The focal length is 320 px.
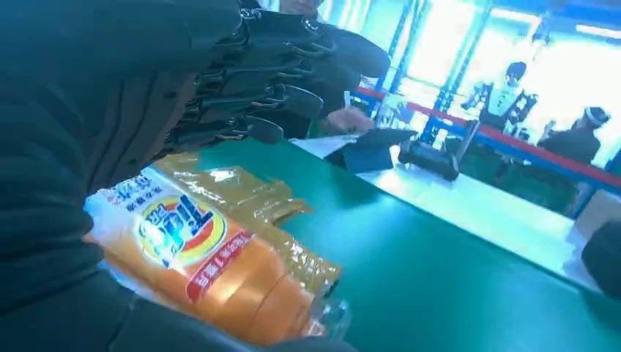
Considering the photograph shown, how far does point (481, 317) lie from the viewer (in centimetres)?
31.7

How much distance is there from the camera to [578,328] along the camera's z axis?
34.6 centimetres

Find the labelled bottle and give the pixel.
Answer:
(197, 256)

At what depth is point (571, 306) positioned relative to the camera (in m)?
0.387

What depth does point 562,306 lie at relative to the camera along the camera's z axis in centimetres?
38.1

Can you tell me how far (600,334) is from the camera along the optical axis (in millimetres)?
349

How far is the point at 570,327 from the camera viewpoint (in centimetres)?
34.4

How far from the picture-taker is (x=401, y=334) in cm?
26.7

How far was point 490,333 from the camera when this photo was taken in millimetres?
300
